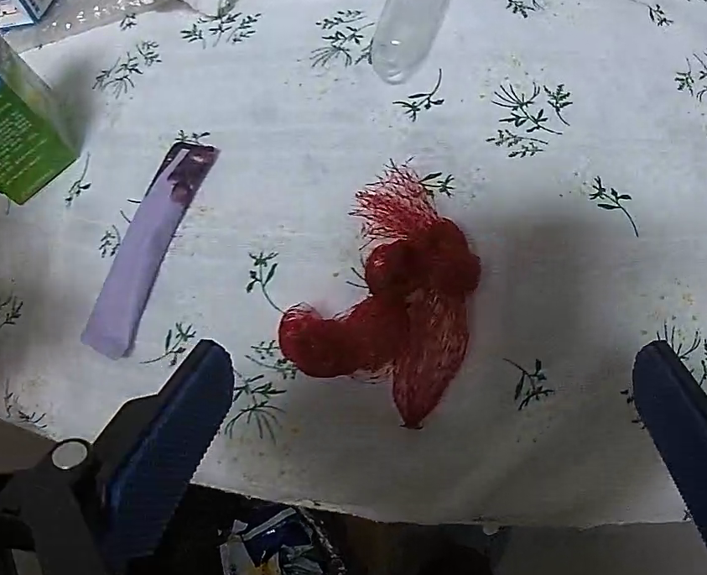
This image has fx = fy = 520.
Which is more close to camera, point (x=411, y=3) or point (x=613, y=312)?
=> Point (x=613, y=312).
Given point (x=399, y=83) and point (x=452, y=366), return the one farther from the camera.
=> Point (x=399, y=83).
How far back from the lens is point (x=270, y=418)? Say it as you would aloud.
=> Seven inches.
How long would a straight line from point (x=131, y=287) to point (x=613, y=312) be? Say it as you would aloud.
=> Eight inches.
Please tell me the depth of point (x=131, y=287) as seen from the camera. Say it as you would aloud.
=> Eight inches.
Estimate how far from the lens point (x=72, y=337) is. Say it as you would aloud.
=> Eight inches.
